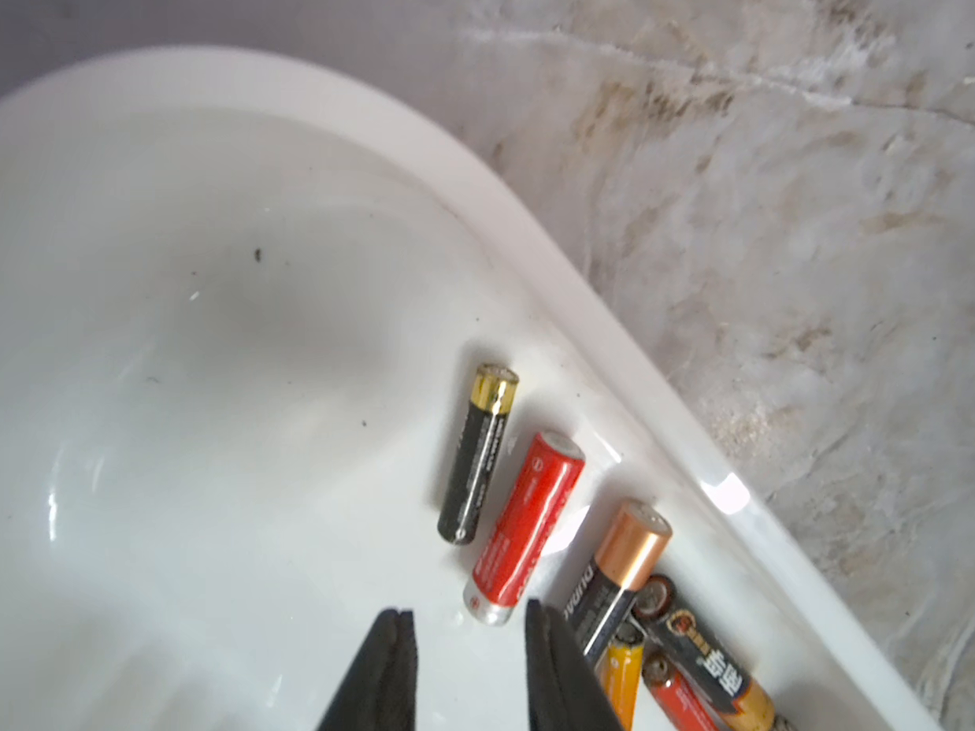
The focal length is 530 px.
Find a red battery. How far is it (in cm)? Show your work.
Position in the image: (524, 525)
Edges: (479, 620), (566, 437)
Apparent span = √((566 - 479)² + (620 - 437)²) = 203 px
Physical span ≈ 5.3 cm
Distance from the camera = focal length · physical span / apparent span = 530 · 5.3 / 203 = 13.8 cm
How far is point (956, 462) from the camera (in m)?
0.142
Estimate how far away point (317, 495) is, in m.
0.138
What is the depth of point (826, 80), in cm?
11.8
